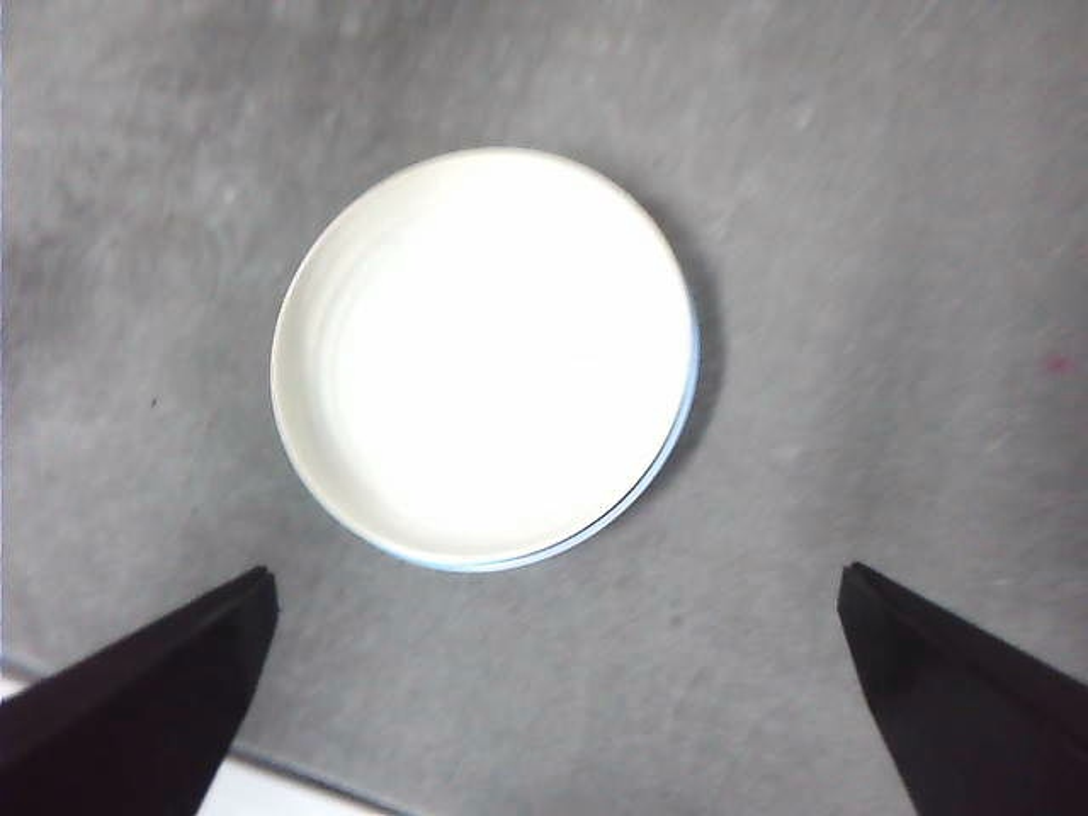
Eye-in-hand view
Prompt: the depth at the white plate at <480, 356>? Report lengths in millimeters. A rough figure will do.
Response: The distance between the lens and the white plate at <480, 356> is 392 mm.

Prompt: The white plate at <480, 356>: how wide? Report lengths in millimeters. A rough figure will do.
Response: The physical width of the white plate at <480, 356> comes out to 209 mm.

